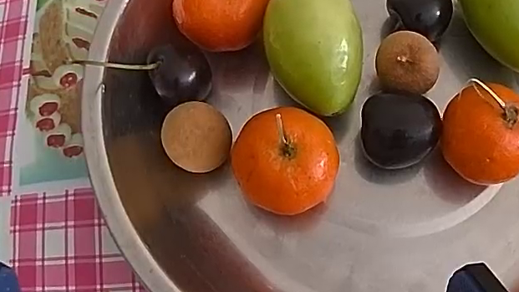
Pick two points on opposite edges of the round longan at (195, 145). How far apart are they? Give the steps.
Physical size ~ 2.6 cm
Edges: (195, 101), (195, 173)
Apparent size = 173 - 101 = 72 px
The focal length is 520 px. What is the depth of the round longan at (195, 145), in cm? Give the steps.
Depth = focal length * physical size / apparent size = 520 * 2.6 / 72 = 18.8 cm
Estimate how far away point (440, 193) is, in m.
0.183
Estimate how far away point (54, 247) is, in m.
0.194
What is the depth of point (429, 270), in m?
0.172
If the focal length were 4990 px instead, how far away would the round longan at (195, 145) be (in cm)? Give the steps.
Depth = focal length * physical size / apparent size = 4990 * 2.6 / 72 = 180.2 cm
